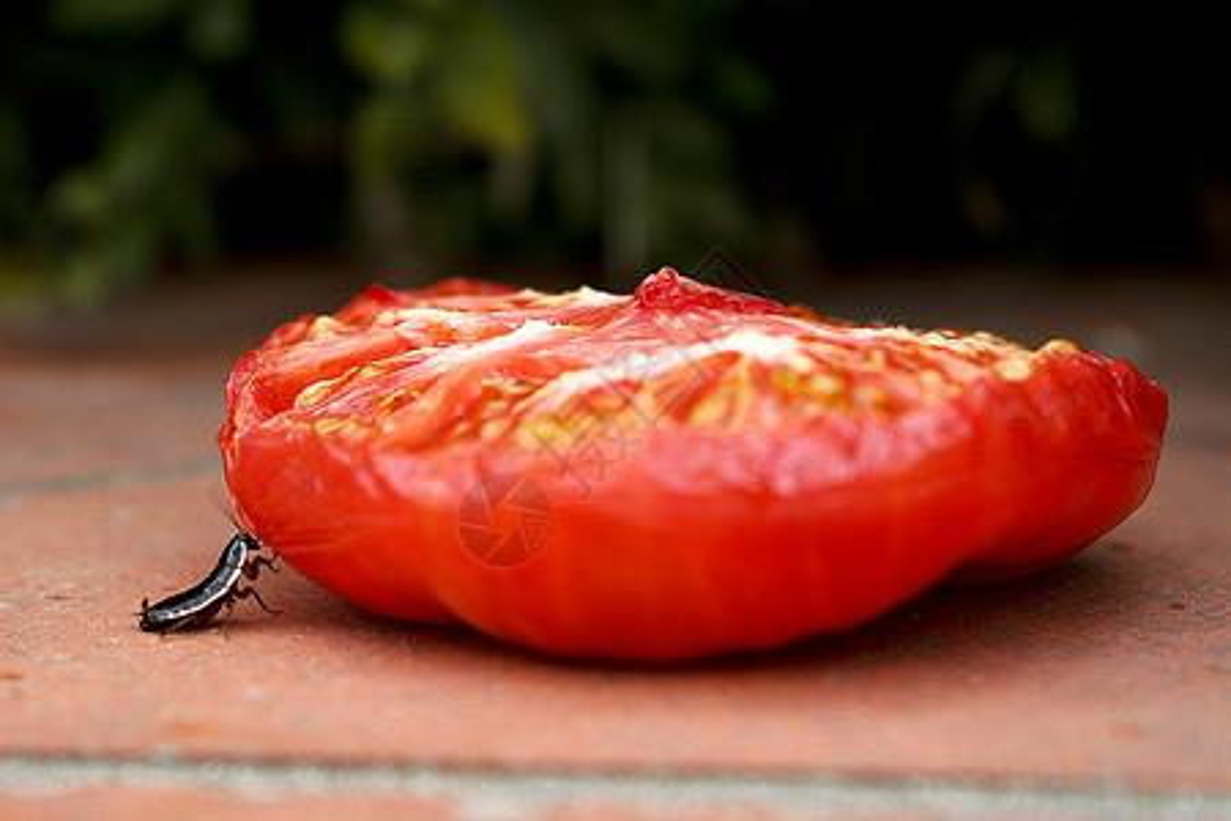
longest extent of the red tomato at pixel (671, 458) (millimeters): 92
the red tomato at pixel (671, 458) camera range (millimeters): 225
